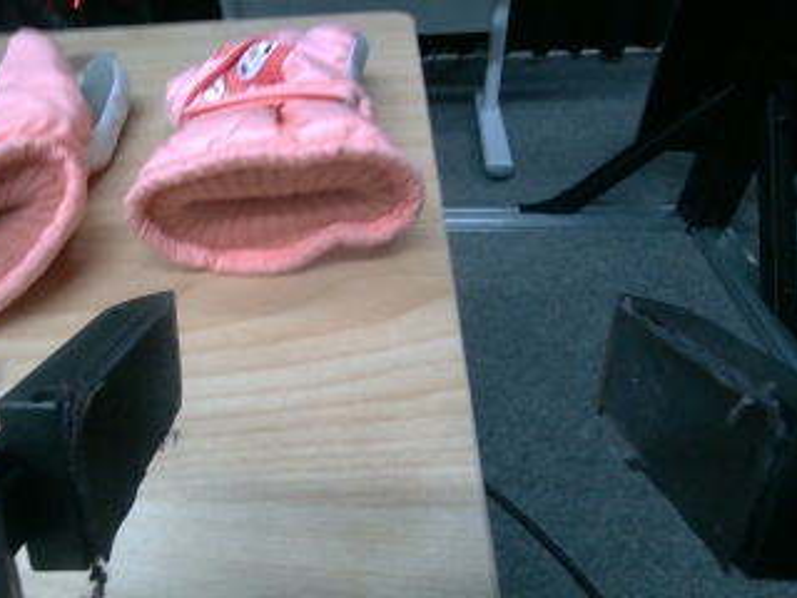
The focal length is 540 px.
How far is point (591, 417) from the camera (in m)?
0.842
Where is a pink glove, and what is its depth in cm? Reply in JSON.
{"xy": [275, 180], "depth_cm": 17.7}
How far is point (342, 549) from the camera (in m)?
0.127
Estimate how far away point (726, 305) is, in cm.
100.0
